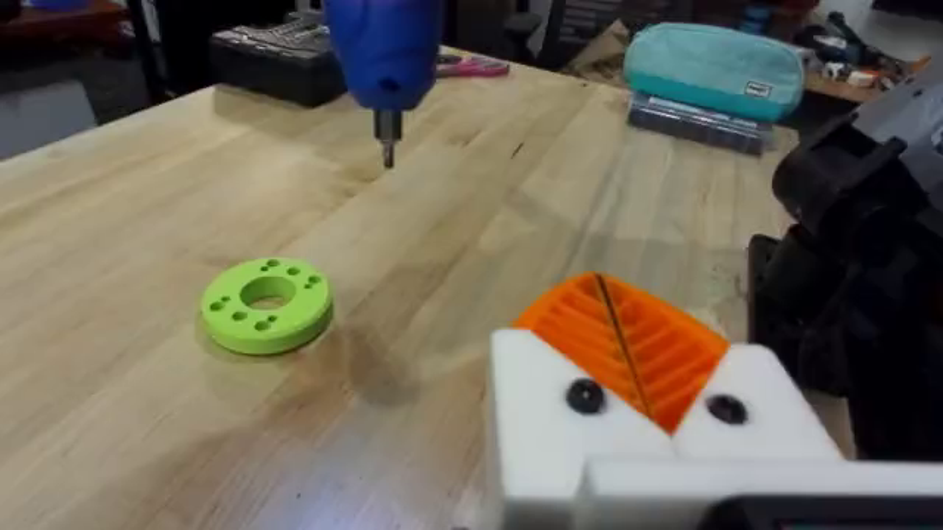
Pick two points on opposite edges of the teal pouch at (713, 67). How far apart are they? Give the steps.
True span: about 23.2 cm
Edge pixels: (629, 47), (802, 89)
Span in pixels = sqrt((802 - 629)^2 + (89 - 47)^2) = 178 px
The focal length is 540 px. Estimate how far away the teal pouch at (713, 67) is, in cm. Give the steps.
Depth = focal length * true span / span in pixels = 540 * 23.2 / 178 = 70.4 cm
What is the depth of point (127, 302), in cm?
39.1
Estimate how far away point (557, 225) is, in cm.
54.2
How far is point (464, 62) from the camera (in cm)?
89.2
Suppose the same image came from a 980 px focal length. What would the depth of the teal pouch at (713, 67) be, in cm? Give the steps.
Depth = focal length * true span / span in pixels = 980 * 23.2 / 178 = 127.7 cm
